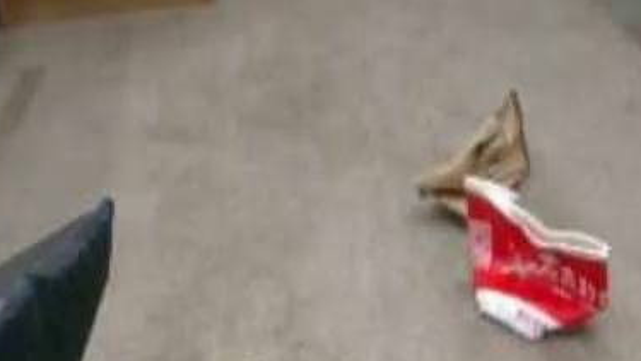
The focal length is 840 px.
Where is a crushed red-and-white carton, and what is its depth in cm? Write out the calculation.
Location: (539, 276)
Edges: (469, 236), (602, 310)
Apparent size = √((602 − 469)² + (310 − 236)²) = 152 px
Real size ≈ 14.8 cm
Distance = focal length × real size ÷ apparent size = 840 × 14.8 ÷ 152 = 81.8 cm
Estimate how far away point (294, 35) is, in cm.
144.3
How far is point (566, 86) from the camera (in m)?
1.214
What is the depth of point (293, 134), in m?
1.151
